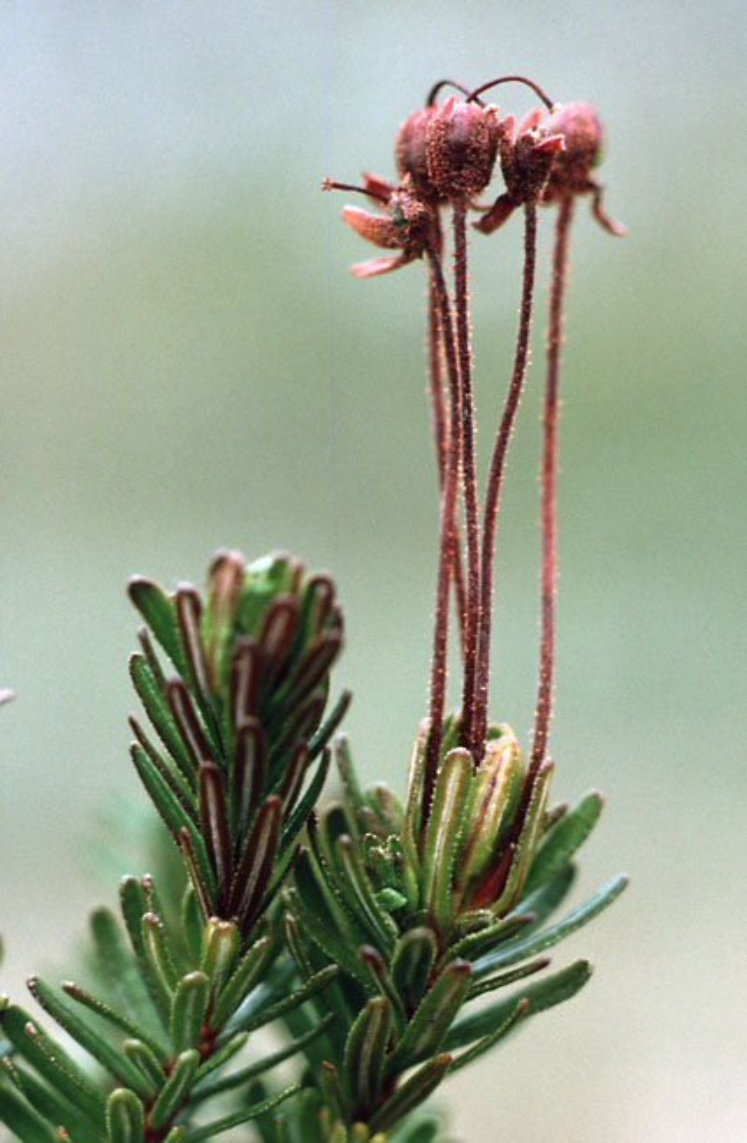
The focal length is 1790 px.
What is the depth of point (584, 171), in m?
0.08
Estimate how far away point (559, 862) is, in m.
0.08
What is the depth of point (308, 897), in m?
0.08
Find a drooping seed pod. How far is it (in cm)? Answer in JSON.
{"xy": [461, 148], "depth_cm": 7.3}
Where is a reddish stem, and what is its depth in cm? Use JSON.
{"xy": [549, 486], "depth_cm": 8.1}
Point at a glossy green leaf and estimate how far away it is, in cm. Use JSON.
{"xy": [445, 834], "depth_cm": 7.4}
